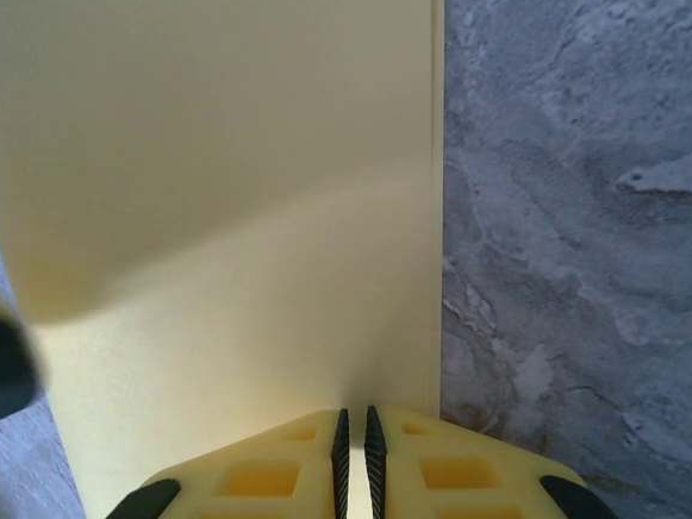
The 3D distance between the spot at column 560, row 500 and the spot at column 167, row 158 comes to 10 centimeters.
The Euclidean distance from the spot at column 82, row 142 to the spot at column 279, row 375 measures 8 centimeters.
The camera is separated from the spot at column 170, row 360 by 12 centimeters.
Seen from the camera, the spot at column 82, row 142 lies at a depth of 12 centimeters.
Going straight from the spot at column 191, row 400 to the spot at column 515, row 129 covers 10 centimeters.
